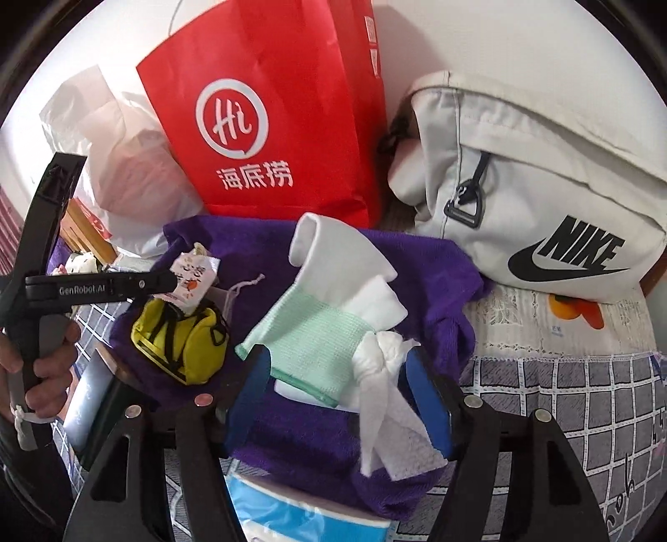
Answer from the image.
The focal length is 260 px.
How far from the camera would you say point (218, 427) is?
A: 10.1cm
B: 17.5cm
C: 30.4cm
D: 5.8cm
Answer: D
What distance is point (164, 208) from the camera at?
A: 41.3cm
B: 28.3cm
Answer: B
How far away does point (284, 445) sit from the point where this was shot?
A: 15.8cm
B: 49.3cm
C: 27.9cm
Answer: A
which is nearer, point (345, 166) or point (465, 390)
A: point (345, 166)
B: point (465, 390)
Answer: B
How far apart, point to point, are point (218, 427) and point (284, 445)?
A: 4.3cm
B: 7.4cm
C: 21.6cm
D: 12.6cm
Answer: D
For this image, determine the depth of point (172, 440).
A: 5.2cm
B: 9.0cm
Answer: A
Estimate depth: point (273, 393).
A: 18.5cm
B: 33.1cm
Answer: A
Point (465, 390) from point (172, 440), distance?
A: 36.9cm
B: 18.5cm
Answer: B
